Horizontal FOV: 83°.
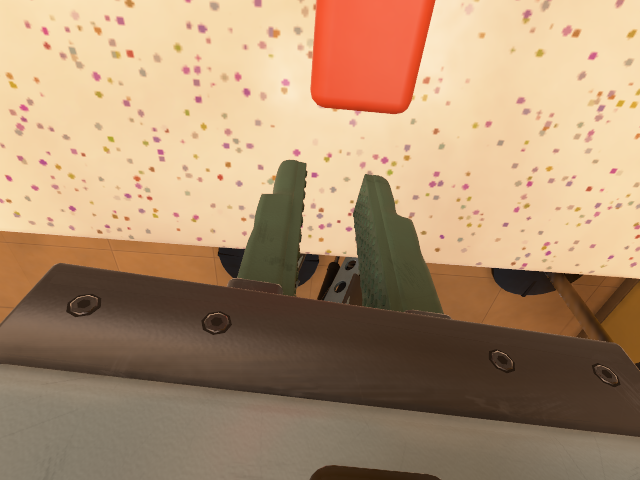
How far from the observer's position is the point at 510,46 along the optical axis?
10.79 inches

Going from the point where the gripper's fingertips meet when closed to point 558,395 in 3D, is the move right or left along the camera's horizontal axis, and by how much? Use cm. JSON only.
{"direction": "right", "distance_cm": 3.6}

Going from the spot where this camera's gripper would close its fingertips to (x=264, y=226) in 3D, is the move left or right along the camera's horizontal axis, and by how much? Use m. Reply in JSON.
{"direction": "left", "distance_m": 0.021}

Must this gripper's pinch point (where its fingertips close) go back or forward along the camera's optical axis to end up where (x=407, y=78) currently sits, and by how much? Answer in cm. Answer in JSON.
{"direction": "back", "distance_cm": 6.5}

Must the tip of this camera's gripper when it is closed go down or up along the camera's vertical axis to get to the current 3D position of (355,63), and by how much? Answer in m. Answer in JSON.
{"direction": "up", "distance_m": 0.019}

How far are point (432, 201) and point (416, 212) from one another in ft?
0.06

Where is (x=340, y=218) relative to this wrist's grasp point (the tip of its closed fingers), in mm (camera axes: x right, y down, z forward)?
(17, -1, 224)

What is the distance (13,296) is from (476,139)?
2.26 meters

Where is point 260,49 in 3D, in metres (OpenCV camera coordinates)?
(-0.046, -0.146, 0.278)

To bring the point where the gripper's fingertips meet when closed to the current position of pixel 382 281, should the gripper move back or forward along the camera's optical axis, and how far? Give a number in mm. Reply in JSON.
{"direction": "back", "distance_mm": 53}

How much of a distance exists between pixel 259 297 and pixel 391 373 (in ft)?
0.09

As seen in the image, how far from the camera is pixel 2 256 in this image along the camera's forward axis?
5.372 feet

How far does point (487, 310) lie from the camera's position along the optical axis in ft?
5.97

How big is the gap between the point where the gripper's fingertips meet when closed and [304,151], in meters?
0.19

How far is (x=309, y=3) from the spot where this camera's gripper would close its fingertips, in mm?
183

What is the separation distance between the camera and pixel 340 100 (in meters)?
0.09

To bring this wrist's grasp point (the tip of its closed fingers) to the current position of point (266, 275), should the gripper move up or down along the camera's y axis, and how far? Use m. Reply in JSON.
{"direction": "down", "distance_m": 0.030}

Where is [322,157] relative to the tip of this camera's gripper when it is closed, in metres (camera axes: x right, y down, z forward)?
(-0.002, -0.055, 0.182)

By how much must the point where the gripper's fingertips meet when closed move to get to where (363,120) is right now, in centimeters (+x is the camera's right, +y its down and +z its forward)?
(3.3, -8.1, 16.0)

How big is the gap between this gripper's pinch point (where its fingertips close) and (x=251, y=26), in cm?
18.9
